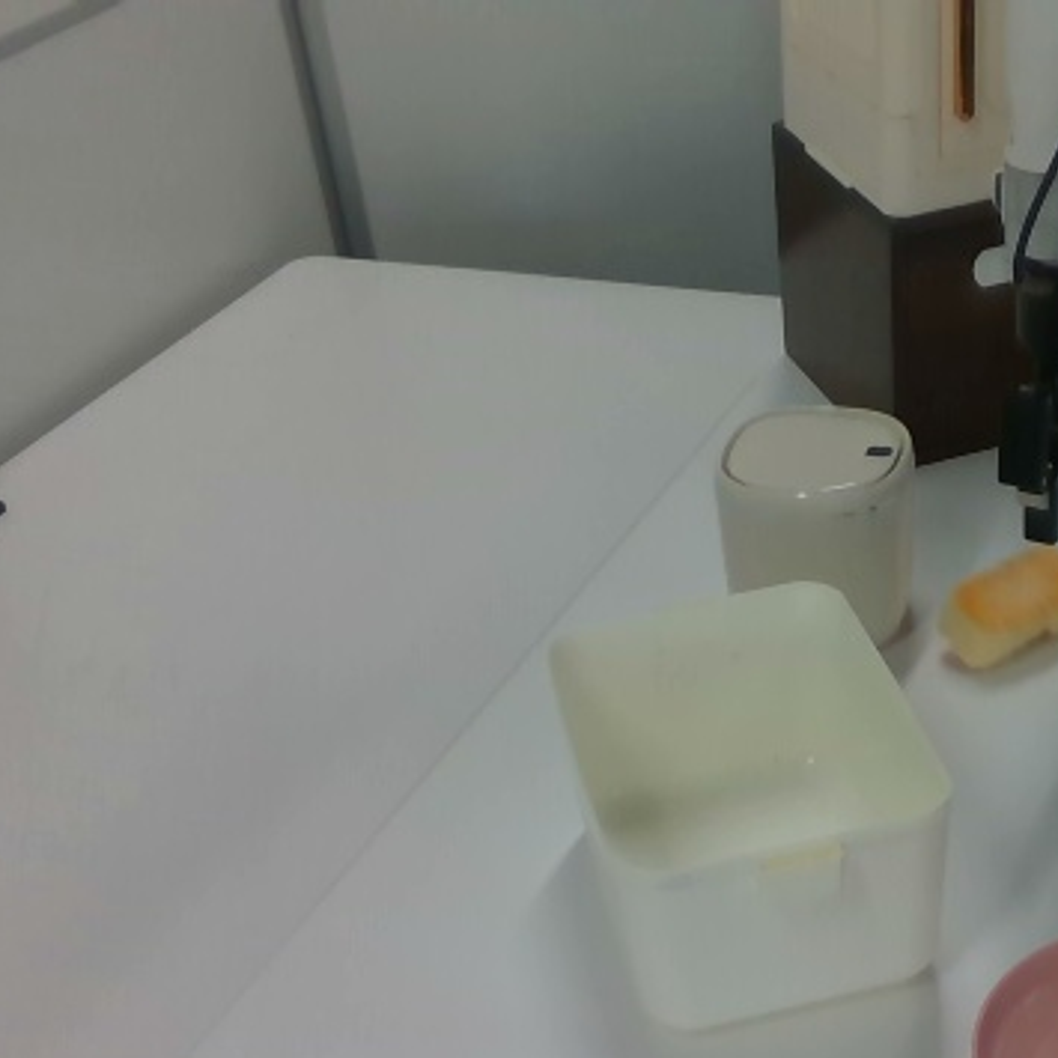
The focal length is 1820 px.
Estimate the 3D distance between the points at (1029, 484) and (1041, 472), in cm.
1.0
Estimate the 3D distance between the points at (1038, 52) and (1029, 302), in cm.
14.1
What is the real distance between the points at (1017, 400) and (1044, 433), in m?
0.024
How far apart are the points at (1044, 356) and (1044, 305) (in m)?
0.030
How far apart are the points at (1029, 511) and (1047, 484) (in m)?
0.023
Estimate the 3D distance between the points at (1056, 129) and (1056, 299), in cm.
9.5
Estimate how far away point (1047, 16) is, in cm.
93.8
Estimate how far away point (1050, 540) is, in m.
1.086
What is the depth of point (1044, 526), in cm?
107.7
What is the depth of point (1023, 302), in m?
1.041
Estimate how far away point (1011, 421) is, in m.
1.037
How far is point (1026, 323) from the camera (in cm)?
104.4
